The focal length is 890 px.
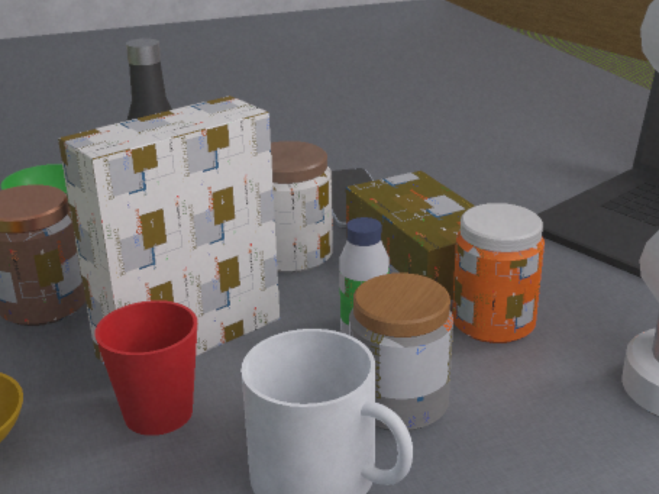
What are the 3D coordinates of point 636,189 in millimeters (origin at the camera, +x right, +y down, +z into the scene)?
(370, -70, 1058)

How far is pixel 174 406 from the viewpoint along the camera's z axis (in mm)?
689

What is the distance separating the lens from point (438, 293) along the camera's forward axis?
678 millimetres

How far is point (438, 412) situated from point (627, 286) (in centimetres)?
30.0

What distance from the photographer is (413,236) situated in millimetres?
849

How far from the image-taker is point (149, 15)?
5.994 ft

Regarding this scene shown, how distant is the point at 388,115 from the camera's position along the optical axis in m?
1.340

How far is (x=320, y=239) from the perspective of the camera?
911mm

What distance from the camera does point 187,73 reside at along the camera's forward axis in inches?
60.60

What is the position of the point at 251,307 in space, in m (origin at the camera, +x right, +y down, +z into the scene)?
(-0.070, 0.055, 0.812)

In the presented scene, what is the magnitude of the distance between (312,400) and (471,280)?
0.188 metres

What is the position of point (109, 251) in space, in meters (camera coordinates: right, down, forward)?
(-0.168, 0.003, 0.696)

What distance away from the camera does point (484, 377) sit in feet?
2.470

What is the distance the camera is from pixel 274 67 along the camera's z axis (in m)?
1.565
